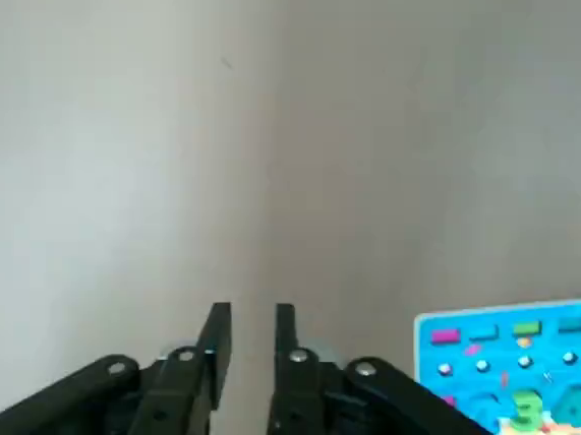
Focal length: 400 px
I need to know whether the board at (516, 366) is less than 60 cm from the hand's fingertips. Yes
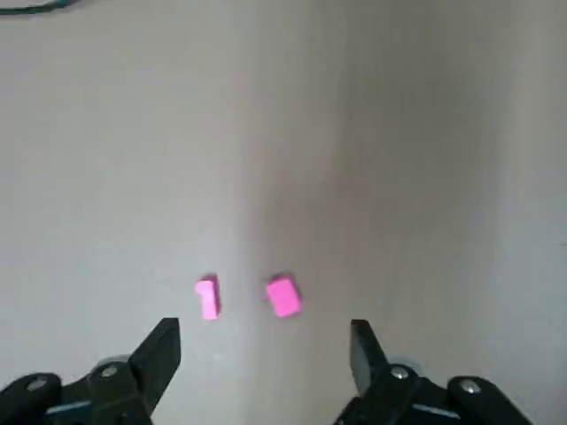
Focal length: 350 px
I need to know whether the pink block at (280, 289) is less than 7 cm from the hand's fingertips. No
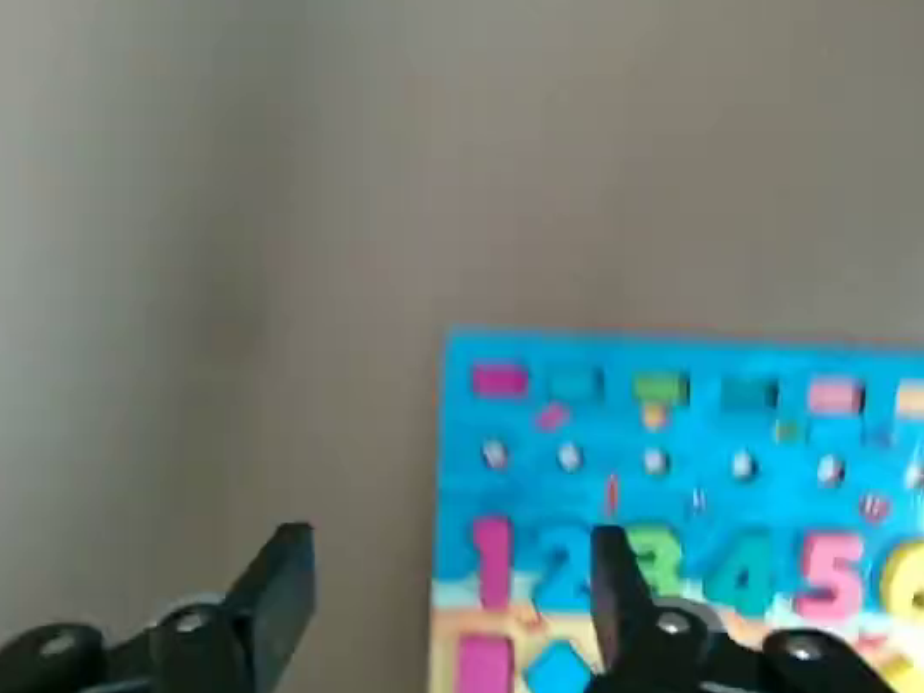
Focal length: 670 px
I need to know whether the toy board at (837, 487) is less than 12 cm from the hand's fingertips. No
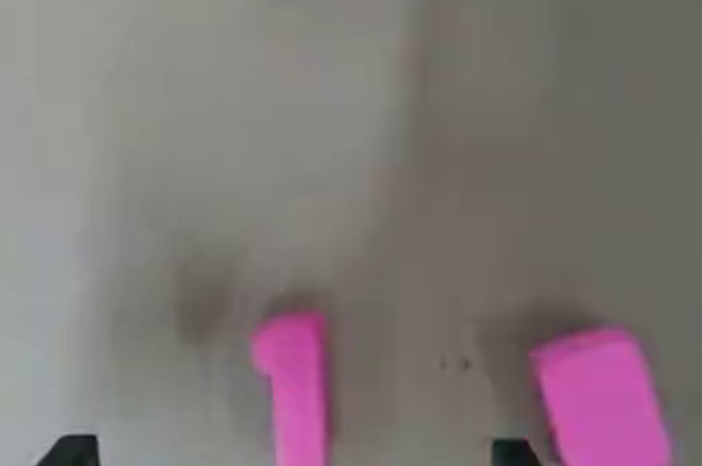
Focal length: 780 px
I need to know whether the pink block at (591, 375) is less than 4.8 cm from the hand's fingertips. No
